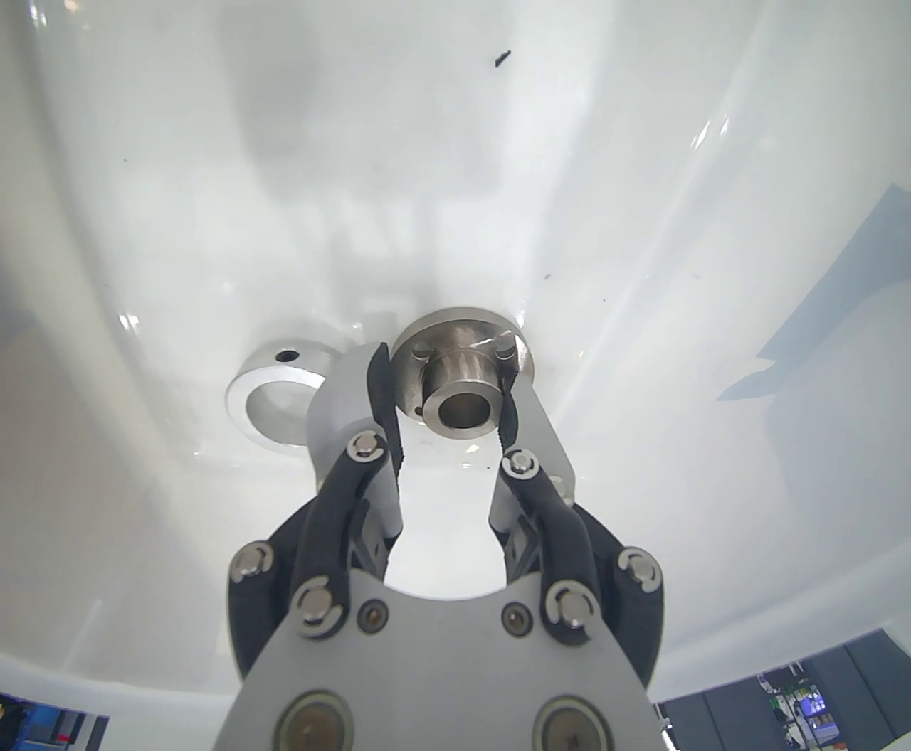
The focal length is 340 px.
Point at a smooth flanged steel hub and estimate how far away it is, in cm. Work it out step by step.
Position in the image: (450, 360)
Edge pixels: (419, 421), (496, 315)
Size in pixels = √((496 - 419)² + (421 - 315)²) = 131 px
Real size ≈ 4.6 cm
Depth = focal length × real size / size in pixels = 340 × 4.6 / 131 = 11.9 cm
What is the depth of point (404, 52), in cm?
7.4
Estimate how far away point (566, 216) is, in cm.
10.1
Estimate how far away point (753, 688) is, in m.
3.357
